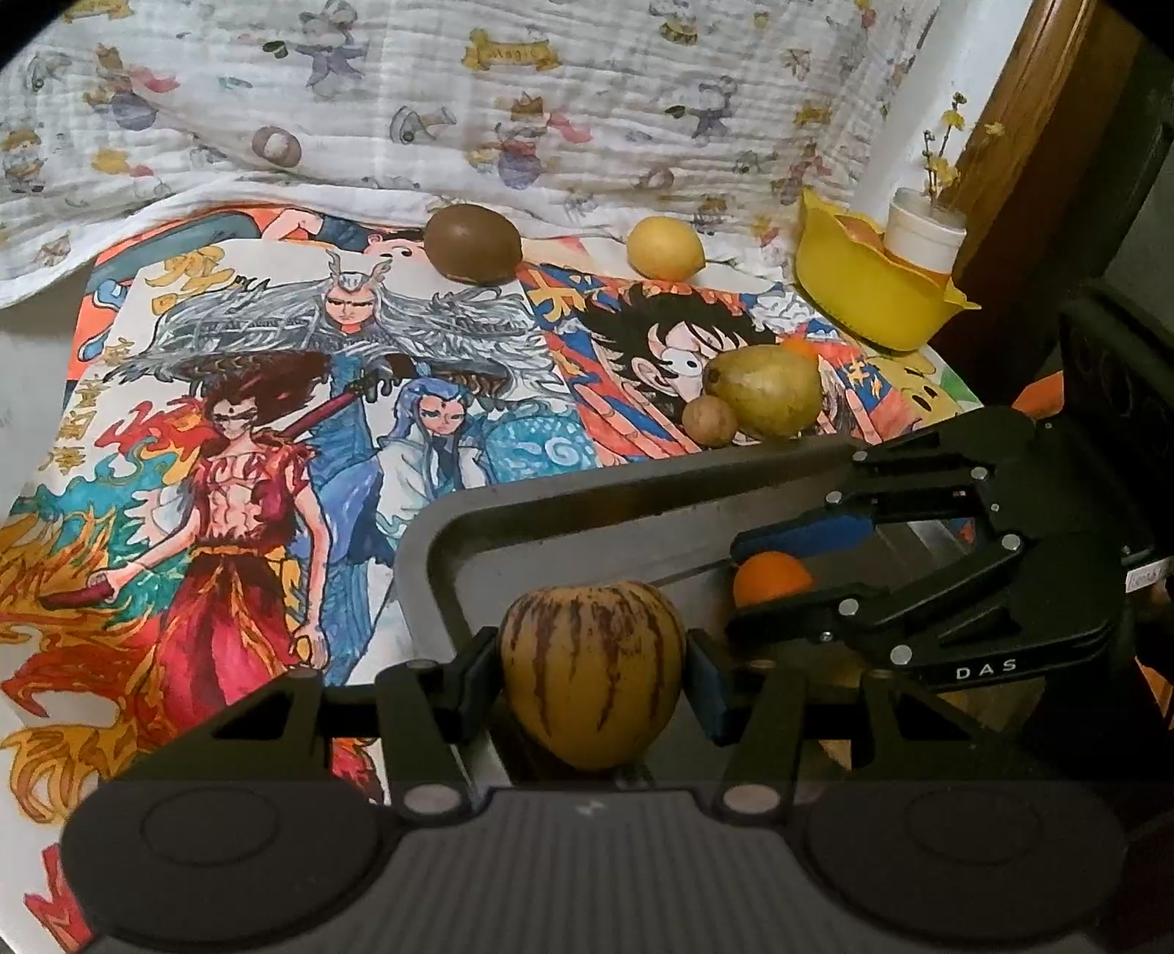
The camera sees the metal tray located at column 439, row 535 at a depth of 18.6 cm.
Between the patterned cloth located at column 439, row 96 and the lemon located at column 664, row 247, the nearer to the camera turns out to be the patterned cloth.
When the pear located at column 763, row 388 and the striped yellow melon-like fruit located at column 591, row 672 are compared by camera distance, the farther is the pear.
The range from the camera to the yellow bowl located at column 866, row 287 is 43.6 cm.
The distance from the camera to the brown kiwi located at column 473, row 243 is 29.9 cm.
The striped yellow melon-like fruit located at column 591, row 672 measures 4.5 cm across.
